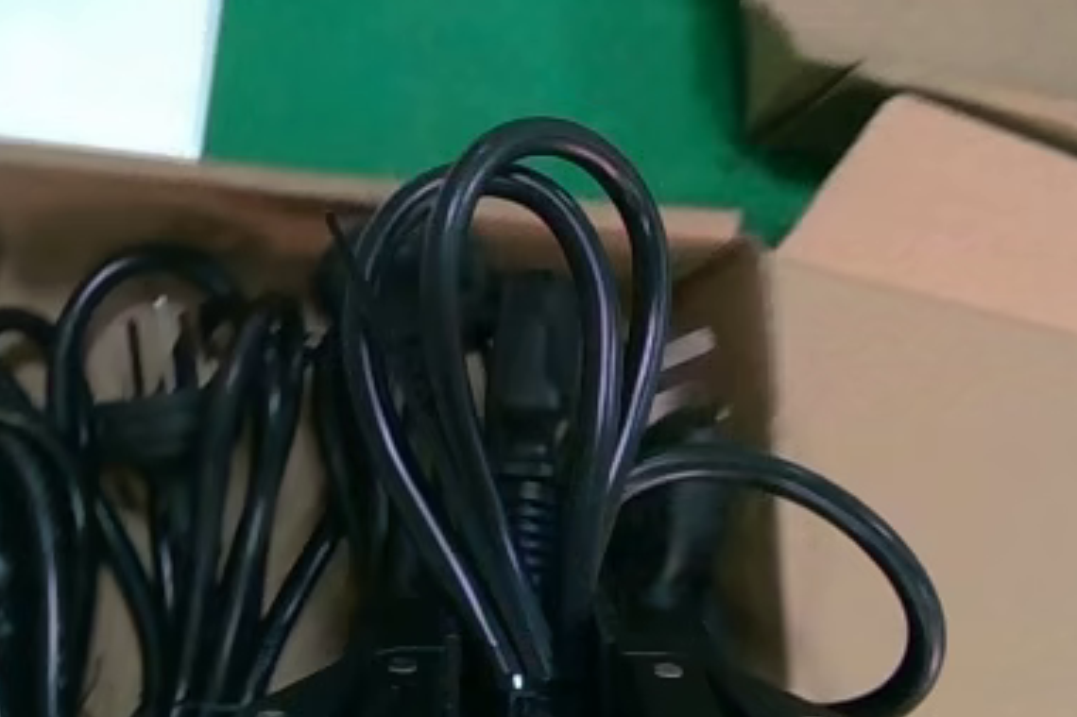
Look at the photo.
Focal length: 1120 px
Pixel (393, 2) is 0.0 cm above the table.
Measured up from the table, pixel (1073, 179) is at 4.7 cm.
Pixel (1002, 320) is 3.2 cm above the table.
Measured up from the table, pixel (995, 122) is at 4.8 cm.
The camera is 28.6 cm above the table.
